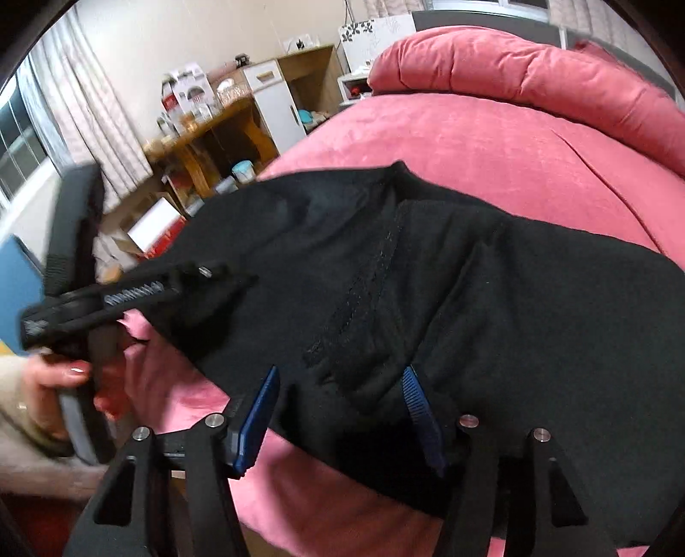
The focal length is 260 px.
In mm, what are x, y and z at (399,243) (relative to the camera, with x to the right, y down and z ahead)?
(41, -38, 177)

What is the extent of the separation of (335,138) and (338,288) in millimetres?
340

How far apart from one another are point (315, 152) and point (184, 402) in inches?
15.09

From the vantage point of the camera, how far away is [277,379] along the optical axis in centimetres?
11.0

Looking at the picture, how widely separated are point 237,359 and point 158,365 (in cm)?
9.7

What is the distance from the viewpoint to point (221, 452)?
0.061 m

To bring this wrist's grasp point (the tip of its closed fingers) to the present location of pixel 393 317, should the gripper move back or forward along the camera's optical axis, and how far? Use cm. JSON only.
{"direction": "forward", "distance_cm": 2.3}

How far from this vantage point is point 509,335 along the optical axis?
12.6 centimetres

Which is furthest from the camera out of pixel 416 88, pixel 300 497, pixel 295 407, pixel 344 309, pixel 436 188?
pixel 416 88

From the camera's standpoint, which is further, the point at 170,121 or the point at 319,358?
the point at 170,121

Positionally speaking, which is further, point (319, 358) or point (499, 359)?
point (319, 358)

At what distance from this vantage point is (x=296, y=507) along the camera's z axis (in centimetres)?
10.6

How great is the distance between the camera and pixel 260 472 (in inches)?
4.83

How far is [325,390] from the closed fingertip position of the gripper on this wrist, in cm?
2.5

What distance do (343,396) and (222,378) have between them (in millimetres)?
91

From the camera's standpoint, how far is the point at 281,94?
1.199 meters

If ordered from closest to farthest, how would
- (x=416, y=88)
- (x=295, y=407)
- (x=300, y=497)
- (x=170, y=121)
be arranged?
(x=300, y=497) → (x=295, y=407) → (x=416, y=88) → (x=170, y=121)

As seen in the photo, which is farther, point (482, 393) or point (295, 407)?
point (295, 407)

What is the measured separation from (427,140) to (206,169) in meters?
1.287

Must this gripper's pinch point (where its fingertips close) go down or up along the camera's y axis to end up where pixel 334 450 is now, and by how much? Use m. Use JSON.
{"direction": "down", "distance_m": 0.044}

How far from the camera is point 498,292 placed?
0.467ft

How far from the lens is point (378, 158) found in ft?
0.973

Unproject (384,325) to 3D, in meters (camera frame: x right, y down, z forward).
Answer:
(0.025, 0.015, 0.151)

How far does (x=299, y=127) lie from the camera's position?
4.687 feet

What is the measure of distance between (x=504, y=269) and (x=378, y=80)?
701 millimetres

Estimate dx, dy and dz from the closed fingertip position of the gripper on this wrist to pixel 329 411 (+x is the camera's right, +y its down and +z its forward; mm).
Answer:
(-7, 26, 8)

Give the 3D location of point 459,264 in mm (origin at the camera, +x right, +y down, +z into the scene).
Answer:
(77, -22, 157)
